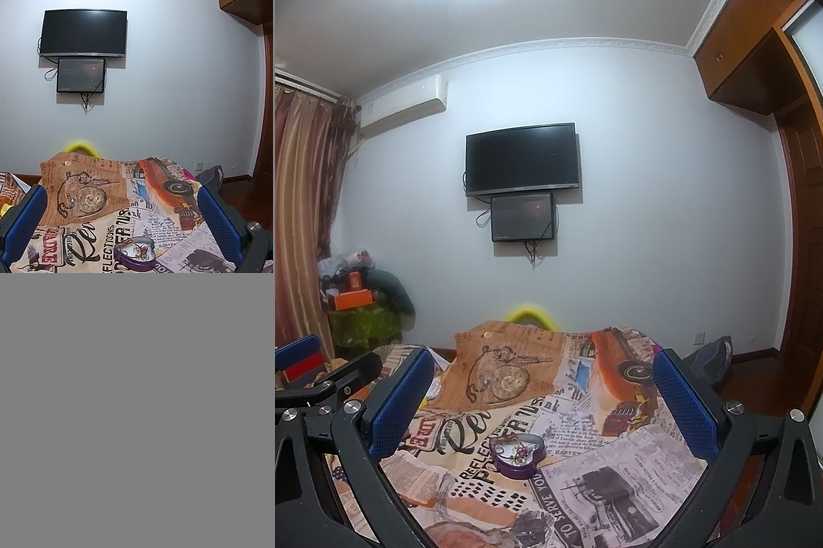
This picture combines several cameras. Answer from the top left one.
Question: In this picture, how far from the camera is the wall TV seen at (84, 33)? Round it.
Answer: 53 in

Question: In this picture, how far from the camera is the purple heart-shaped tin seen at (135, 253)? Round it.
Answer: 15 in

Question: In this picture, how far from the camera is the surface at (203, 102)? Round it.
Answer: 70 in

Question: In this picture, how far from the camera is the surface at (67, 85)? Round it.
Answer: 55 in

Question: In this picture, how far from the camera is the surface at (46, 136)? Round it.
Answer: 60 in

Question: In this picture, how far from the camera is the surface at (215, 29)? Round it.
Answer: 65 in

